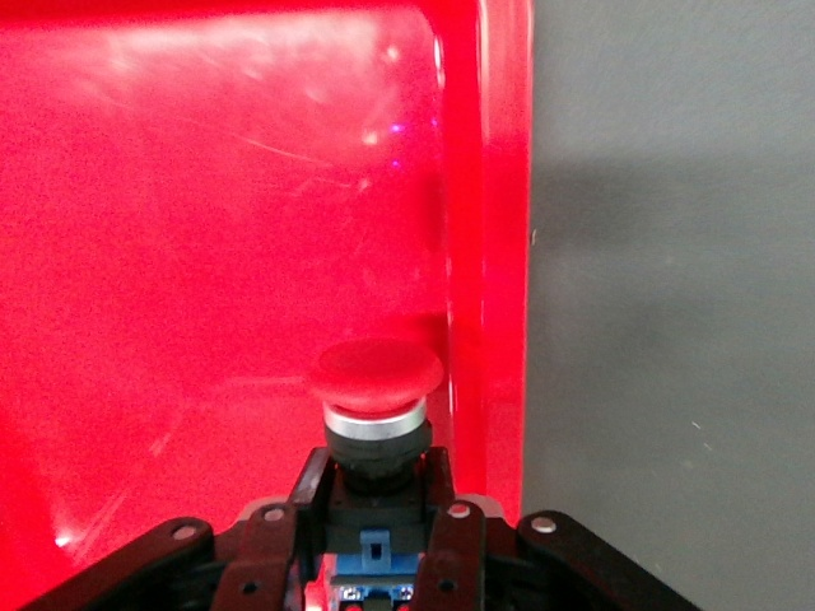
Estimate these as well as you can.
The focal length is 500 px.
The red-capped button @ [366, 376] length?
Approximately 39 mm.
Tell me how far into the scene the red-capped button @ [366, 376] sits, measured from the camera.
Approximately 142 mm.
